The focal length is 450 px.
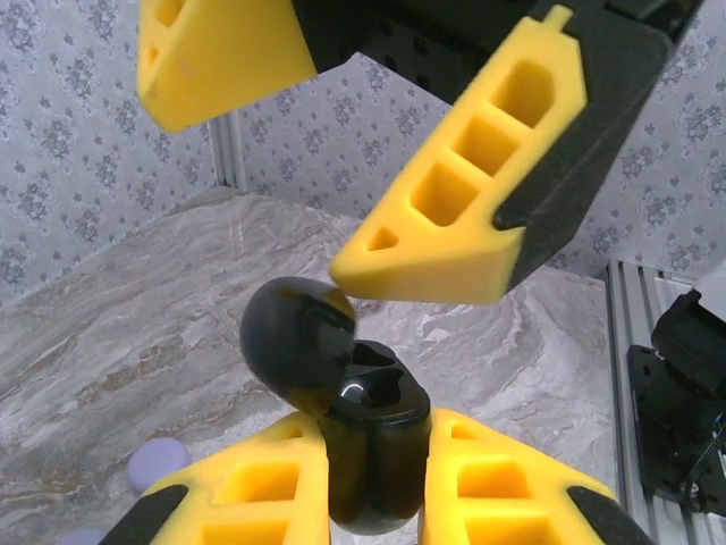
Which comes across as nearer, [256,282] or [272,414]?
[272,414]

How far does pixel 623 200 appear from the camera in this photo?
0.670 meters

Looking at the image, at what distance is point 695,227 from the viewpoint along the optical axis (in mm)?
651

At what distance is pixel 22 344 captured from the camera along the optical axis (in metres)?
0.501

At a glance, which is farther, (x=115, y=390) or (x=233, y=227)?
(x=233, y=227)

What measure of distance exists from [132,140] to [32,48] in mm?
177

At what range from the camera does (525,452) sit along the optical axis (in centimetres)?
7.0

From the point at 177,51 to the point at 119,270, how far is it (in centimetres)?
59.0

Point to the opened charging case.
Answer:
(369, 414)

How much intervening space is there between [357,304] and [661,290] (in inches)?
18.05

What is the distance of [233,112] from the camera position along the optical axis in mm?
844

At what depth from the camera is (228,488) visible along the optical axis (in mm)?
63

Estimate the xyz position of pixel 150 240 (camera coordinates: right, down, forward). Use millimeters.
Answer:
(-342, -52, 693)

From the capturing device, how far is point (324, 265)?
2.186ft

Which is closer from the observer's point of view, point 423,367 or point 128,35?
point 423,367

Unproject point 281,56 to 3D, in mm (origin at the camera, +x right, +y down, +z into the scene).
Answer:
(-29, -72, 147)

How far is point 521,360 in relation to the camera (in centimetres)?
52.7

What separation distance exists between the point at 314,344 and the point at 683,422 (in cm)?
50.0
